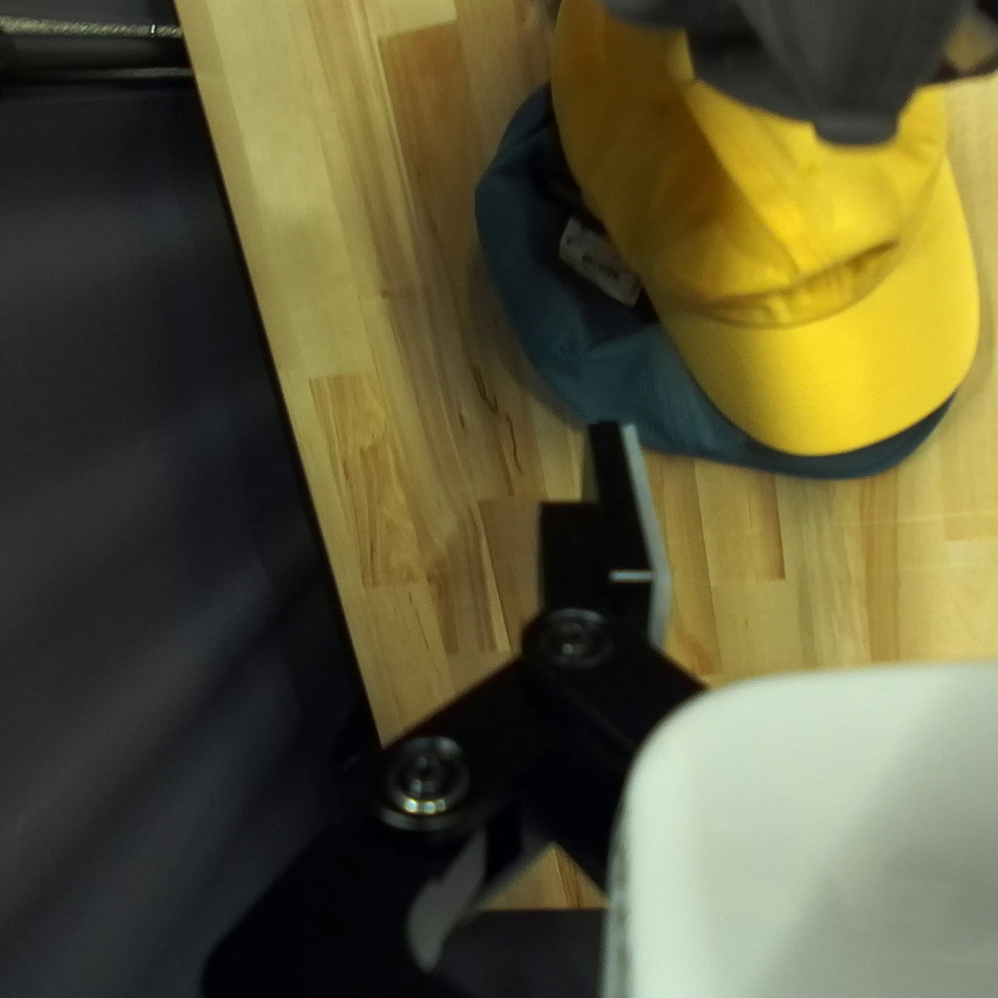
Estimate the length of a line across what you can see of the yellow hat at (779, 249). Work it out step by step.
Actual size ≈ 20.8 cm
Endpoints: (584, 197), (978, 303)
Size in the image = √((978 − 584)² + (303 − 197)²) = 408 px
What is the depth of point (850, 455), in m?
0.54
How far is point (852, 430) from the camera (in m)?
0.50
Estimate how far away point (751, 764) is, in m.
0.07
